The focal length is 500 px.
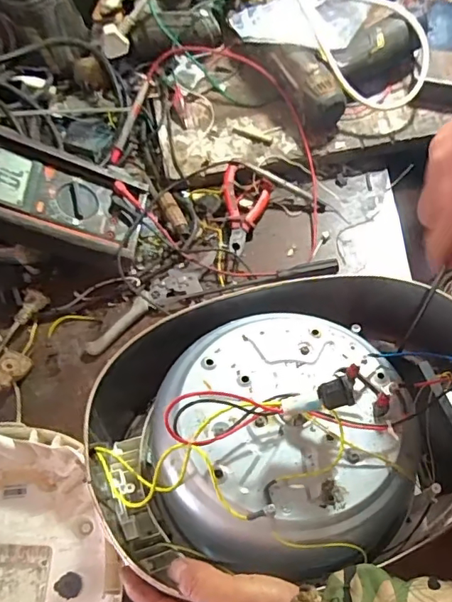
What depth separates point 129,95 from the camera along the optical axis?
78.3 centimetres

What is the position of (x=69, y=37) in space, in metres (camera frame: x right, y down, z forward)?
(-0.179, -0.307, 0.780)

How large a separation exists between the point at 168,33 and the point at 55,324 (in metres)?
0.40

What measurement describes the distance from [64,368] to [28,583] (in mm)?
239

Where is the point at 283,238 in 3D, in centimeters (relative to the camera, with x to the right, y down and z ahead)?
(8.3, -6.8, 67.1)

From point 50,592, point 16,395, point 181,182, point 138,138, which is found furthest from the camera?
point 138,138

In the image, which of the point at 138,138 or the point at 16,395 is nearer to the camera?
the point at 16,395

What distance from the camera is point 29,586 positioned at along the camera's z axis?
506 mm

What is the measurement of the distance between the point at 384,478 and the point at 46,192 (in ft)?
1.64

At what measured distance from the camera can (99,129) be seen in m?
0.76

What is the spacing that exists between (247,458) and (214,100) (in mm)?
538

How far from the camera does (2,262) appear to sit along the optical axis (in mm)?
687

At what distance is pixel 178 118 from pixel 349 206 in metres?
0.25

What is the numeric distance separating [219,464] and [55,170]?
0.44 meters

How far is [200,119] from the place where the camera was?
74.3 cm

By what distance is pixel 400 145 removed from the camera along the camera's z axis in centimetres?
68.0

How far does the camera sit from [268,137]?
2.315 ft

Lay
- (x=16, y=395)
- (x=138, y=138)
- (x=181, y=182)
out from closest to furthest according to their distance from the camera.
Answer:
1. (x=16, y=395)
2. (x=181, y=182)
3. (x=138, y=138)

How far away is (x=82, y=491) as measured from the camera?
530mm

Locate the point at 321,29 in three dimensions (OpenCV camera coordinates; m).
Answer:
(0.129, -0.311, 0.689)

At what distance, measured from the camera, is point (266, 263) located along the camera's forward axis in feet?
2.13

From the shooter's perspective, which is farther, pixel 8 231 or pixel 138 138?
pixel 138 138
